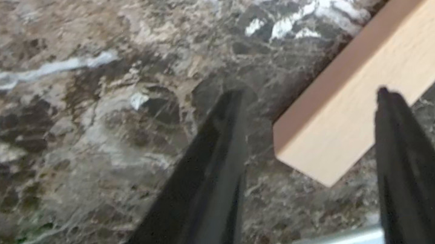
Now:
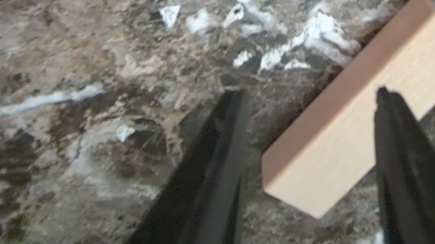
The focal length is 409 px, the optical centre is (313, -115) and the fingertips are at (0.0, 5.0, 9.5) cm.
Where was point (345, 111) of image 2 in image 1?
[354, 80]
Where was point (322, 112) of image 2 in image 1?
[332, 82]
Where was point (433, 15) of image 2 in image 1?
out of view
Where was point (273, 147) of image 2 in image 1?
[284, 117]
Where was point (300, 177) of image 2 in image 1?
[310, 145]
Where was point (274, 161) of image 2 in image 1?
[285, 130]
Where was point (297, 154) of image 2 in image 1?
[308, 123]
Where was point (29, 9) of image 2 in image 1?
out of view
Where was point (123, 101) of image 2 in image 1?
[137, 68]
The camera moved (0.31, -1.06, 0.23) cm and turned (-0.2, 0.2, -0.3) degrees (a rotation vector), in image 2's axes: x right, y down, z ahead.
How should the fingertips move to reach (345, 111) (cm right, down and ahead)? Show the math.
Match in image 1: (354, 80)
Lens distortion: small, but non-square pixels can throw off triangulation
Estimated depth ≈ 14.5 cm
Right of the camera ≈ 1.1 cm
Down from the camera ≈ 7.5 cm
From the fingertips = (right, down, depth) - fingertips = (1.1, 7.5, 14.5) - (0.0, 5.0, 9.5) = (1.1, 2.5, 5.0) cm
Between the fingers? no
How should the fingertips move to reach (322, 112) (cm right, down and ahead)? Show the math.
Match in image 1: (332, 82)
Lens distortion: small
Without the rotation = (332, 82) rotated by (0.2, -0.2, 0.3) degrees = (330, 80)
Parallax in y = 80 - 112 = -32 px
Pixels from centre = 80 - (-115) = 195 px
Depth = (focal length * move down - pixels from centre * move ahead) / parallax = (409 * (-1.06) - 195 * 0.23) / (-32) = (-433.54 - 44.85) / (-32) = -478.39 / (-32) = 14.9 cm
Right of the camera ≈ 0.3 cm
Down from the camera ≈ 7.7 cm
From the fingertips = (right, down, depth) - fingertips = (0.3, 7.7, 14.9) - (0.0, 5.0, 9.5) = (0.3, 2.7, 5.4) cm
Between the fingers? no
